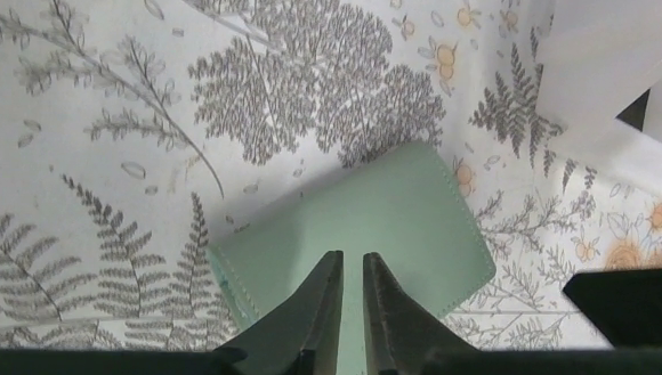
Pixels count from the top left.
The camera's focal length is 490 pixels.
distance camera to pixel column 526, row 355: 3.3 cm.
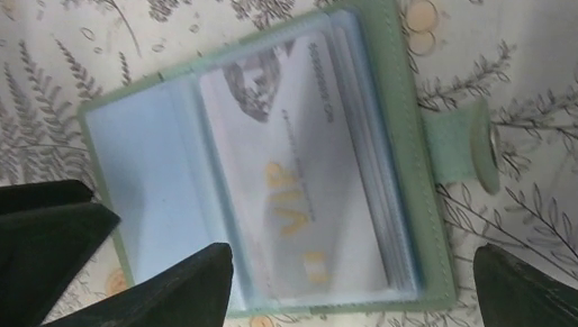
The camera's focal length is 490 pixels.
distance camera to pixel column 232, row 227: 18.7 cm.
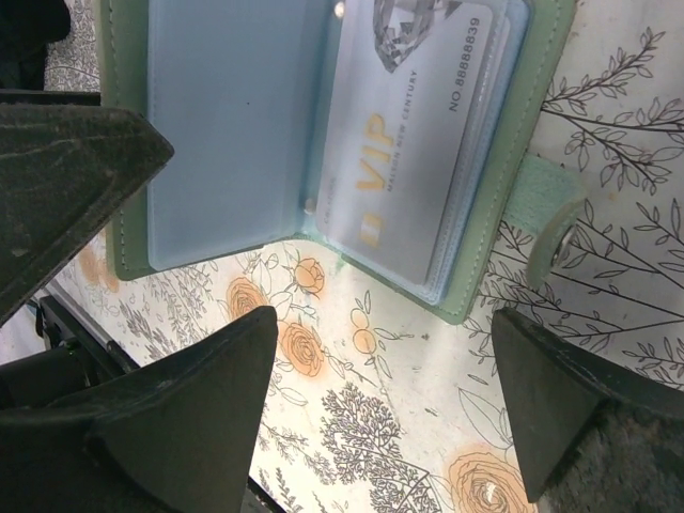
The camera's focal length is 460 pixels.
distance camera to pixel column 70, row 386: 40.1 cm.
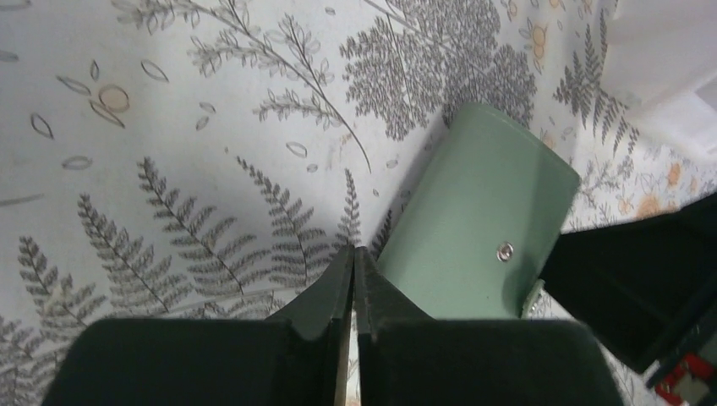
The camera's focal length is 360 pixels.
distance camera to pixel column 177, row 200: 11.8 cm.
